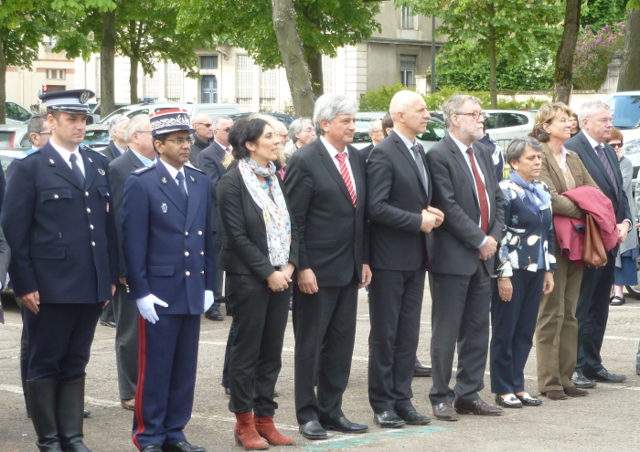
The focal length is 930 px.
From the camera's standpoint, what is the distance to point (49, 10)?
88.3ft

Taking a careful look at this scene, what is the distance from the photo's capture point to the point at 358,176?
20.4 feet

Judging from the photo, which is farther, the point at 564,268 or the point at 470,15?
the point at 470,15

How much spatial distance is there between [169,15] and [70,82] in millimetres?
35403

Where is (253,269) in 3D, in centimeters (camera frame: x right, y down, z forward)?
(-40, 27, 564)

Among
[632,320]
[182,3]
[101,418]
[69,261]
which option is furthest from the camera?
[182,3]

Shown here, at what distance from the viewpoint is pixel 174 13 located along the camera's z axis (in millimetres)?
32094

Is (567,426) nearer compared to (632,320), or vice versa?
(567,426)

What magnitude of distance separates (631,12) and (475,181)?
1660 centimetres

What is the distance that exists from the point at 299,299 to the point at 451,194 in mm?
1306

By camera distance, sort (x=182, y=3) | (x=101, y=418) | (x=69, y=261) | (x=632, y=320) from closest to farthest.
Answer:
(x=69, y=261) < (x=101, y=418) < (x=632, y=320) < (x=182, y=3)

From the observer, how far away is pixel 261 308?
5.71 m

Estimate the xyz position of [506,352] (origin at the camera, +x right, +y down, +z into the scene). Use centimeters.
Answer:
(136, 92, 680)

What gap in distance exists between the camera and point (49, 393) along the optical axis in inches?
215

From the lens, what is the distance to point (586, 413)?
260 inches

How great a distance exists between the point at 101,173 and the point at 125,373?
5.79 ft

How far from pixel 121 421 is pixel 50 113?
7.22 feet

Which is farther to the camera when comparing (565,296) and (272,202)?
(565,296)

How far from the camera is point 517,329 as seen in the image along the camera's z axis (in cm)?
693

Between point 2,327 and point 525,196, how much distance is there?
6193 millimetres

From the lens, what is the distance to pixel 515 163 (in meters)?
6.98

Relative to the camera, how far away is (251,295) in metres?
5.68

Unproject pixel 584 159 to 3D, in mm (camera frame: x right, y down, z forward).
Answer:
(2170, -547, 7648)
